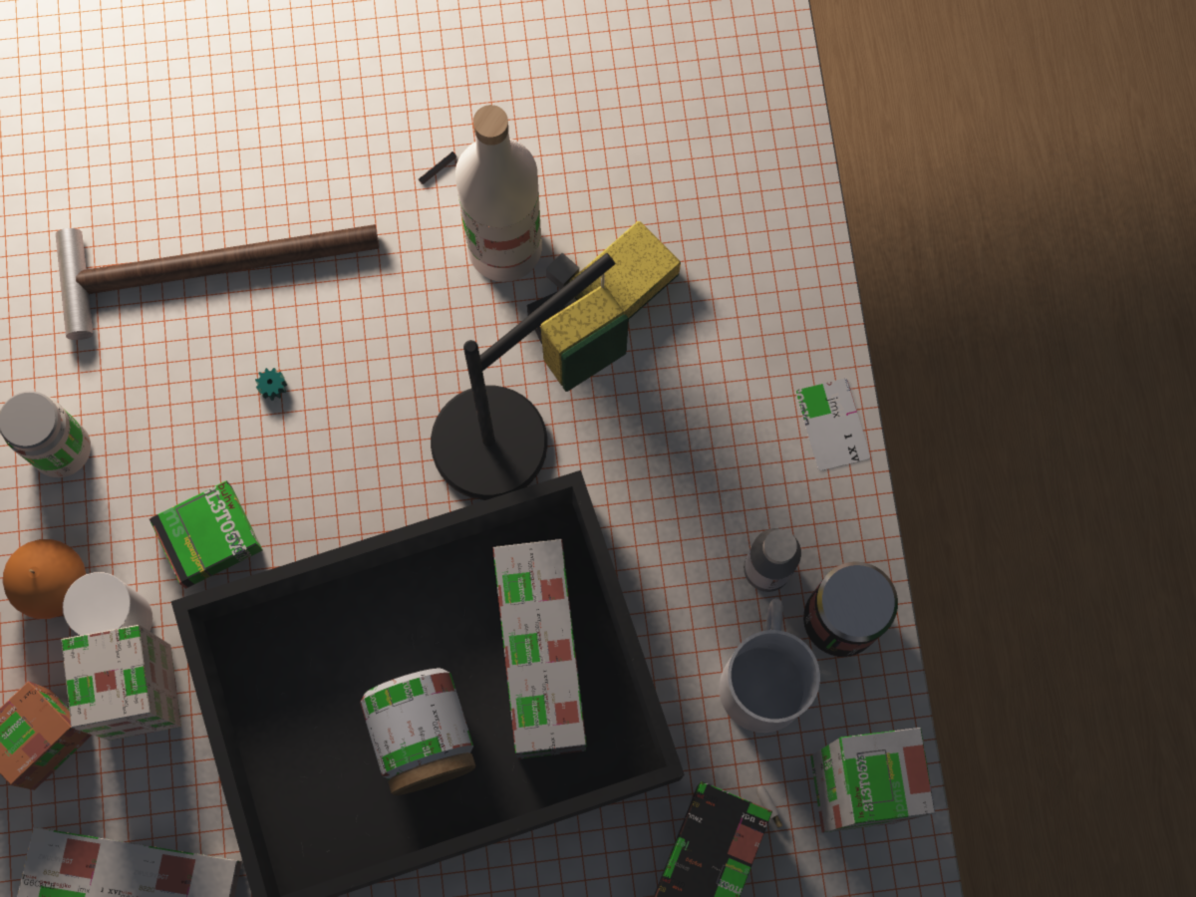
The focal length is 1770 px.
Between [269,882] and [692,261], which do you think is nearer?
[269,882]

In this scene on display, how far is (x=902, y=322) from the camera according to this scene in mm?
2508

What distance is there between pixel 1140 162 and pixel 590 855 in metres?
1.450

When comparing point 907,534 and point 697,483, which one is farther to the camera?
point 907,534

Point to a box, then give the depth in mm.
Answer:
(35, 736), 1608 mm

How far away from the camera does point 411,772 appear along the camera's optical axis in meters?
1.593

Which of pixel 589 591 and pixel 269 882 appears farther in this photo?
pixel 589 591

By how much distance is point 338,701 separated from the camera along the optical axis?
1.689 meters

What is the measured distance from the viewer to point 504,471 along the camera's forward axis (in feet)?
5.694

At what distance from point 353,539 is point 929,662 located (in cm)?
97.1

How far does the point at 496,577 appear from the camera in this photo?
1653 mm

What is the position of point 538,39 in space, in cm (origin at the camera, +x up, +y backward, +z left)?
(43.2, -186.7, 6.3)

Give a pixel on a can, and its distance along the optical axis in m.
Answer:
(850,609), 1.608 m

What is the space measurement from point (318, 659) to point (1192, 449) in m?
1.353

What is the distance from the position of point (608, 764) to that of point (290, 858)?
0.309 meters

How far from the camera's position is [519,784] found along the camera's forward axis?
1671mm

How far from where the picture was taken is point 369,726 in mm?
1625

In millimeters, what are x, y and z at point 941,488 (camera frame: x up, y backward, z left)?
(-56, -2448, -475)

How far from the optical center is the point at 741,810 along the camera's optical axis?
5.273 feet
